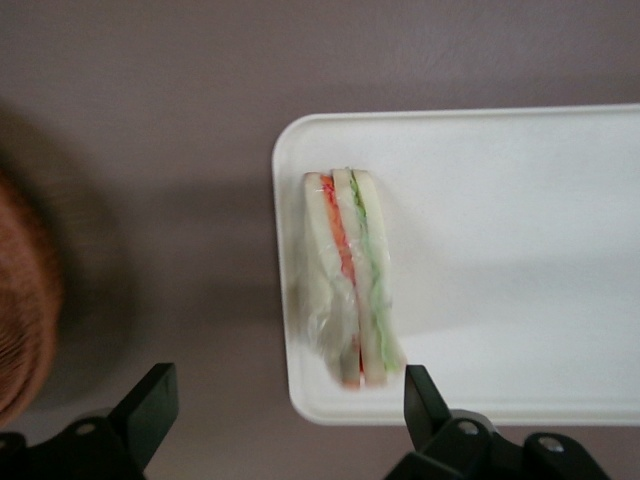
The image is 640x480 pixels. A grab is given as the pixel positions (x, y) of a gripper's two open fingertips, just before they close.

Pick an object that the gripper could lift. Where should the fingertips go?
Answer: [[299, 329], [407, 309]]

